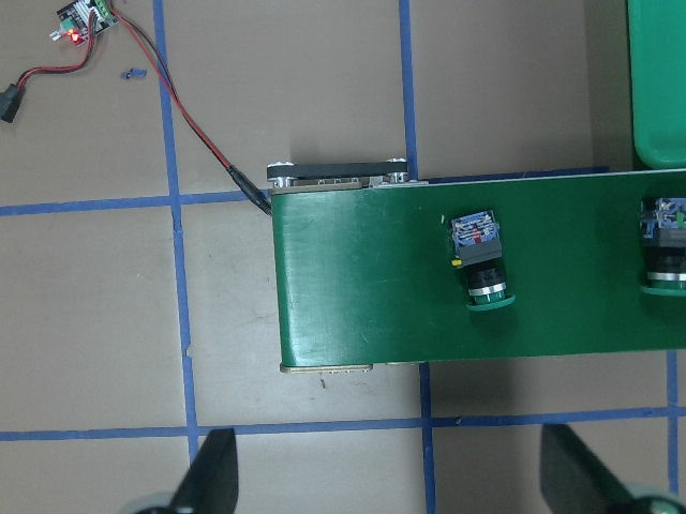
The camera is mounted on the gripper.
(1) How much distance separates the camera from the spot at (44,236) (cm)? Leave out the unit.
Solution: 51.1
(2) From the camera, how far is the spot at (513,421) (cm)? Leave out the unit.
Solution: 49.4
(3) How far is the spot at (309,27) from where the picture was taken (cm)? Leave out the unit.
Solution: 48.3
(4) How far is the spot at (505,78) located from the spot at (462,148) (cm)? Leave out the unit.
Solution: 7.7
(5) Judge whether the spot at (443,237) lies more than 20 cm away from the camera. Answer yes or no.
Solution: yes
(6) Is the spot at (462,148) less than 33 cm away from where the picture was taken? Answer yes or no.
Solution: no
